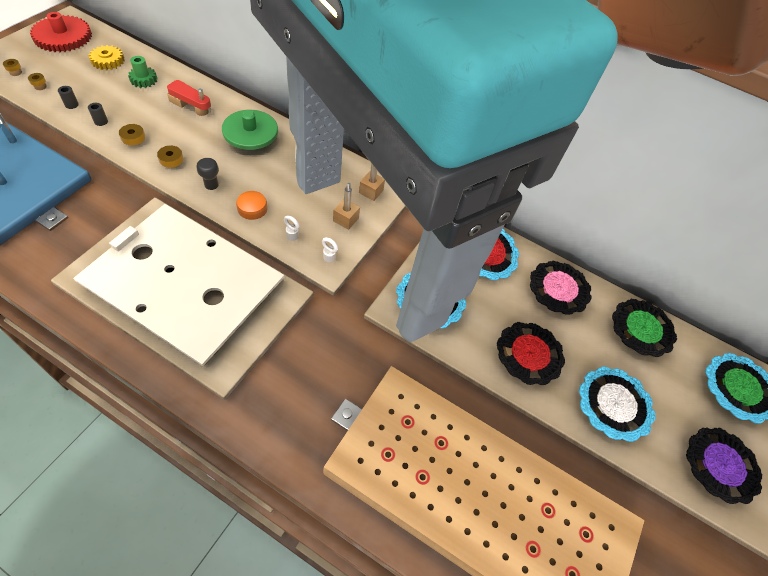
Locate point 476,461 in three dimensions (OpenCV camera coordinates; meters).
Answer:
(0.080, 0.150, 0.443)

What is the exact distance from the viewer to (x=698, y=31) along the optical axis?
17.8cm

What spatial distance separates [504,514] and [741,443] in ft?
0.80

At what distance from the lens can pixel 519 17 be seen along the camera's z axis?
0.11m

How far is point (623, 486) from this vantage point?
18.54 inches

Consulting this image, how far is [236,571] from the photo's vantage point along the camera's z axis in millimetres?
1053

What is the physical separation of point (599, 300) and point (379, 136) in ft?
1.64

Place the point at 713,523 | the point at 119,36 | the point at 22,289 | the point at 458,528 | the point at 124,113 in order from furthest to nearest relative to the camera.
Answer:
1. the point at 119,36
2. the point at 124,113
3. the point at 22,289
4. the point at 713,523
5. the point at 458,528

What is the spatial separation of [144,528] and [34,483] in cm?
26.1

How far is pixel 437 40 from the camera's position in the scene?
0.339 ft

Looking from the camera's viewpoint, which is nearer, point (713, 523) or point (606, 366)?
point (713, 523)

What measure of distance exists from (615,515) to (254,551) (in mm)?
874

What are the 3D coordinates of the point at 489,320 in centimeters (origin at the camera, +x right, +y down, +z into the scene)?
(11.1, 3.4, 54.2)

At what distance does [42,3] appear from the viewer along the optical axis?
30.22 inches

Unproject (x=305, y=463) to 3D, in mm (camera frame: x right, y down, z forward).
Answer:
(-69, 154, 450)

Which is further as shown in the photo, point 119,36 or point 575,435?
point 119,36

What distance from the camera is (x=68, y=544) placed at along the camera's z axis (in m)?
1.05

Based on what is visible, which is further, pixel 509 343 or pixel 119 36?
pixel 119 36

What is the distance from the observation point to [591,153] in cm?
51.2

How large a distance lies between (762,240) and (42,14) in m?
0.97

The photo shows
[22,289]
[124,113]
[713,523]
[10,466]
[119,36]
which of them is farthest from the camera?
[10,466]

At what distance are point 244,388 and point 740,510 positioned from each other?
46.4 cm

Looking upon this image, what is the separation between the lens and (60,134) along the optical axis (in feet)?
2.06
